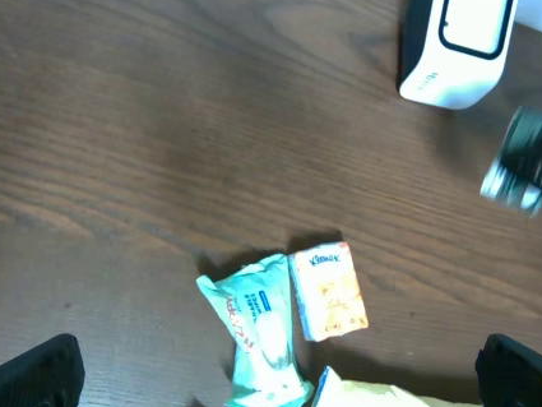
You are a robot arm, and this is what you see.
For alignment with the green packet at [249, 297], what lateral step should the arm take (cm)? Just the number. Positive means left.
2.0
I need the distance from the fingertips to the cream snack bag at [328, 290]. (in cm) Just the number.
24.7
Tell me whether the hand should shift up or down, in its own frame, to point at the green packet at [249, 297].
down
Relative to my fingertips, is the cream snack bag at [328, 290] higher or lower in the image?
higher
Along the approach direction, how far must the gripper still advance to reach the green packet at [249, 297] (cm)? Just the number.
18.4
